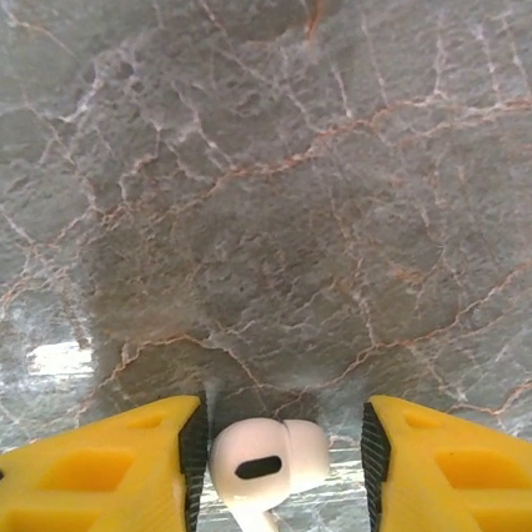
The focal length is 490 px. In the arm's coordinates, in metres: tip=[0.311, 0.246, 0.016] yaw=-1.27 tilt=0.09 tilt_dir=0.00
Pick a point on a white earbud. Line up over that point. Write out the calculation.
White earbud: pixel (266, 460)
Spot straight below the gripper: (285, 418)
Error right in the picture ≈ -0.004 m
Error up in the picture ≈ -0.002 m
Picture right, in the arm's axes = (cos(yaw), sin(yaw)) = (cos(-1.27), sin(-1.27)) = (0.296, -0.955)
Picture up, in the arm's axes = (-sin(yaw), cos(yaw)) = (0.955, 0.296)
Move = error right × picture right + error up × picture up = -0.004 × (0.296, -0.955) + (-0.002) × (0.955, 0.296) = (-0.003, 0.003) m
New position = tip + move = (0.311, 0.246) + (-0.003, 0.003) = (0.308, 0.249) m
Distance to move = √((-0.003)² + 0.003²) = 0.004 m
Lined up to begin with (within 0.02 m)? 0.004 < 0.02, so yes
